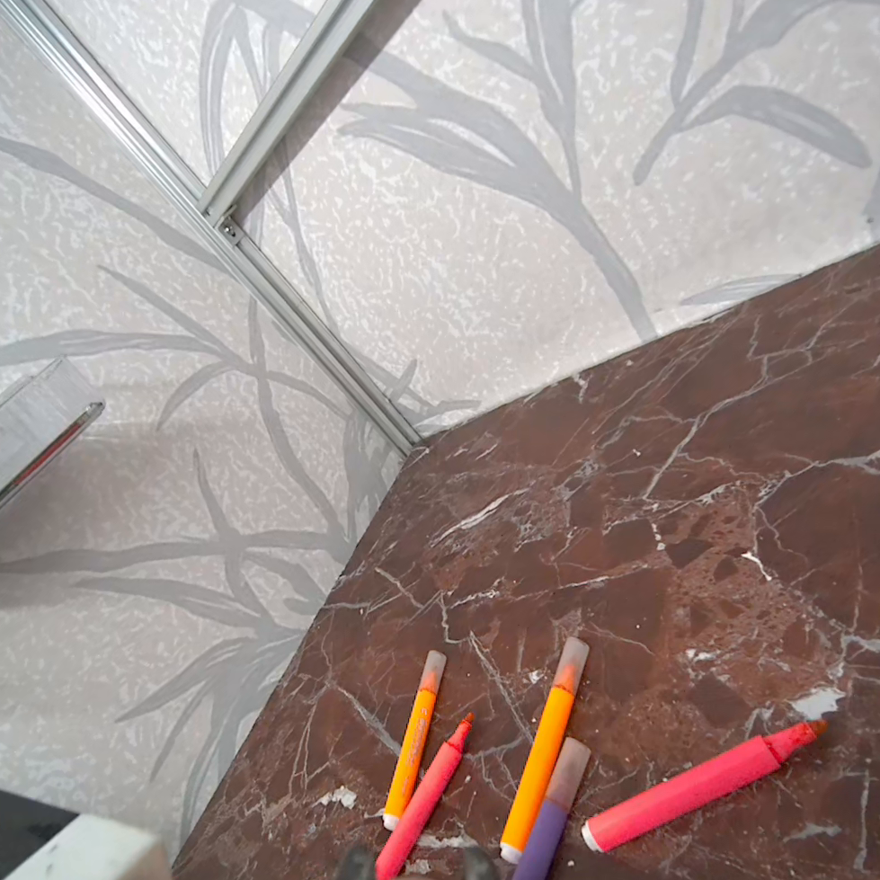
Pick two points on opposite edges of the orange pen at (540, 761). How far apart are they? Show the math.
Real size ≈ 13.2 cm
Opposite edges: (509, 861), (579, 641)
Size in the image = √((579 − 509)² + (861 − 641)²) = 231 px
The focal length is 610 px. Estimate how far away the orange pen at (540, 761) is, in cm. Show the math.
Depth = focal length × real size / size in the image = 610 × 13.2 / 231 = 34.9 cm
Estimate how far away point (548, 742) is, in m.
0.364
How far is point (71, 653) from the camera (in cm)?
63.5
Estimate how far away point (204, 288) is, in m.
0.779
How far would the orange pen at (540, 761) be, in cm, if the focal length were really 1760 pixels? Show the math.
Depth = focal length × real size / size in the image = 1760 × 13.2 / 231 = 100.6 cm
